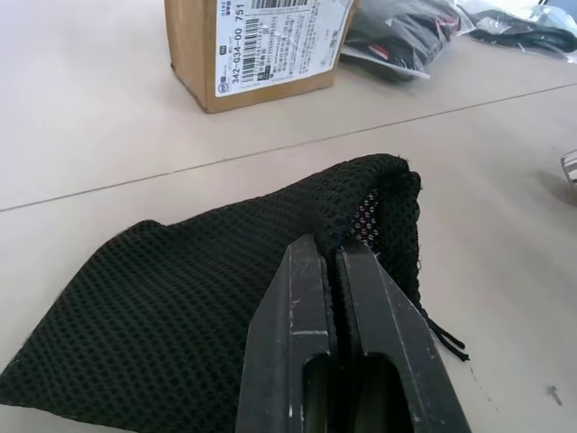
[INFO] Euclidean the black drawstring pouch located at [208, 306]–the point at [68, 236]: 96 mm.
[INFO] Euclidean the point at [279, 124]–the point at [211, 256]: 156 mm.
[INFO] Euclidean the point at [242, 136]–the point at [529, 365]: 215 mm.
[INFO] Euclidean the point at [187, 297]–the point at [78, 188]: 112 mm.
[INFO] camera depth of the black drawstring pouch located at [208, 306]: 119 mm.
[INFO] the point at [68, 236] distance from viewpoint: 170 mm.
[INFO] greater camera distance (the point at [242, 136], the point at [211, 256]): The point at [242, 136].
[INFO] the point at [279, 124] camera depth: 272 mm.
